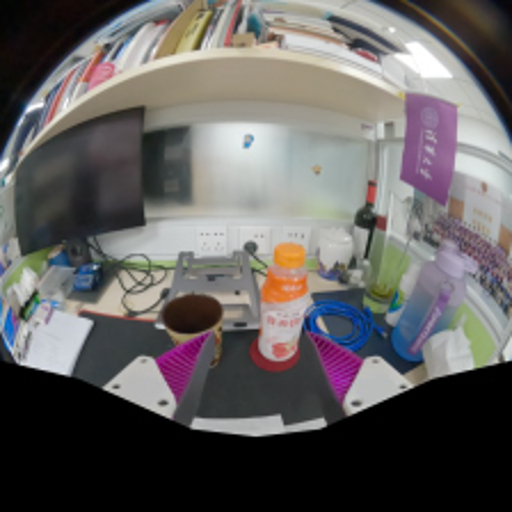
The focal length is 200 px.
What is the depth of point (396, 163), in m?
0.422
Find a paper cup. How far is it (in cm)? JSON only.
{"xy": [188, 316], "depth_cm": 30.5}
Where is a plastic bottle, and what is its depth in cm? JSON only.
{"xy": [408, 282], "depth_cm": 30.5}
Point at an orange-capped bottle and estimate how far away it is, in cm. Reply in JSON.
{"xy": [284, 300], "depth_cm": 23.8}
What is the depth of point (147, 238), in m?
0.521
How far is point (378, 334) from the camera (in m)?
0.332
